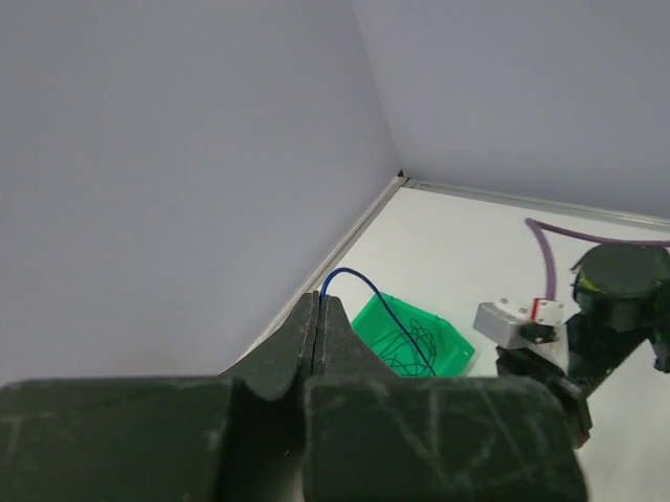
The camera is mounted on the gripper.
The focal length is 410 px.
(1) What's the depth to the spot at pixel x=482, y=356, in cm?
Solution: Estimated at 64.9 cm.
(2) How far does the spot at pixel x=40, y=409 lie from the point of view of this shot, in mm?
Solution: Close to 32 mm.
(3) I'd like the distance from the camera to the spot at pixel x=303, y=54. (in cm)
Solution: Roughly 74.8 cm.
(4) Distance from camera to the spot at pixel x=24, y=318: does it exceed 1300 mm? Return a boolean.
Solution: False
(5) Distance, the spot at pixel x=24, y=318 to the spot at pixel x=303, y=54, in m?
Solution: Just about 0.609 m.
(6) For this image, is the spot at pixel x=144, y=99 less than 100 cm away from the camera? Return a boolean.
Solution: True
